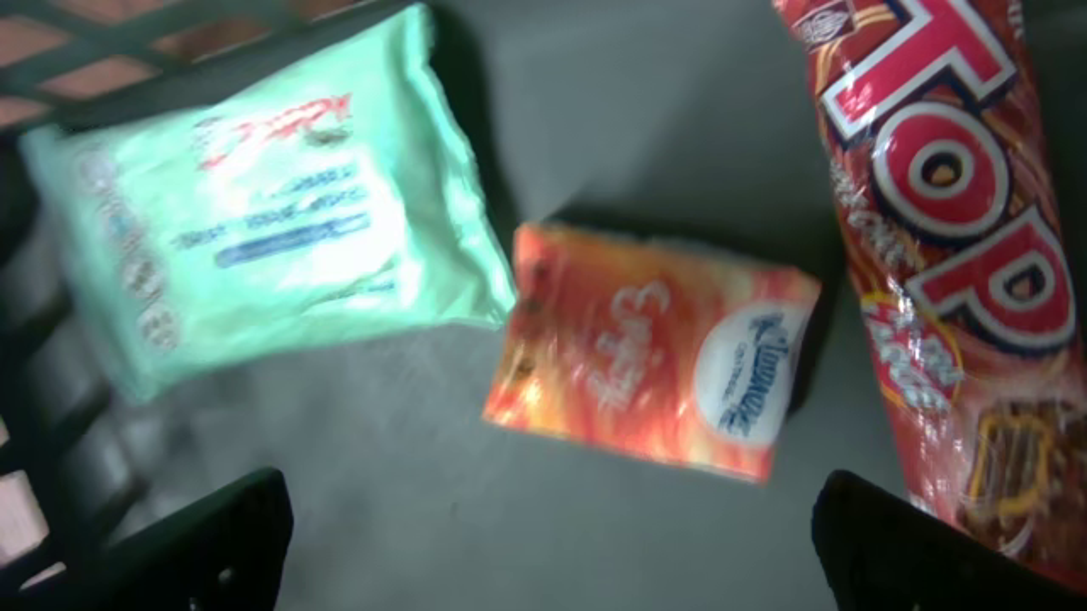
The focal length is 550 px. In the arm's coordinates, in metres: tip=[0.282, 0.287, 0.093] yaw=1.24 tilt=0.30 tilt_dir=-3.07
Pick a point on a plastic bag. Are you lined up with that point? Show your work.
Plastic bag: at (647, 367)
Where the gripper would land: (566, 404)
Gap right in the picture ≈ 0.021 m
Gap up in the picture ≈ 0.010 m
Picture right, in the arm's axes = (cos(yaw), sin(yaw)) = (cos(1.24), sin(1.24)) = (0.325, 0.946)
Picture up, in the arm's axes = (-sin(yaw), cos(yaw)) = (-0.946, 0.325)
Move = gap right × picture right + gap up × picture up = 0.021 × (0.325, 0.946) + 0.010 × (-0.946, 0.325) = (-0.003, 0.023) m
New position = tip + move = (0.282, 0.287) + (-0.003, 0.023) = (0.279, 0.310) m
Length of the move = √((-0.003)² + 0.023²) = 0.023 m
Lined up (within 0.02 m)? 0.023 ≥ 0.02, so no
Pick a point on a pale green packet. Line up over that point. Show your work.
Pale green packet: at (269, 214)
Where the gripper would land: (566, 404)
Gap right in the picture ≈ -0.083 m
Gap up in the picture ≈ 0.047 m
Picture right, in the arm's axes = (cos(yaw), sin(yaw)) = (cos(1.24), sin(1.24)) = (0.325, 0.946)
Picture up, in the arm's axes = (-sin(yaw), cos(yaw)) = (-0.946, 0.325)
Move = gap right × picture right + gap up × picture up = -0.083 × (0.325, 0.946) + 0.047 × (-0.946, 0.325) = (-0.071, -0.063) m
New position = tip + move = (0.282, 0.287) + (-0.071, -0.063) = (0.211, 0.224) m
Length of the move = √((-0.071)² + (-0.063)²) = 0.095 m
Already lined up (within 0.02 m)? 0.095 ≥ 0.02, so no
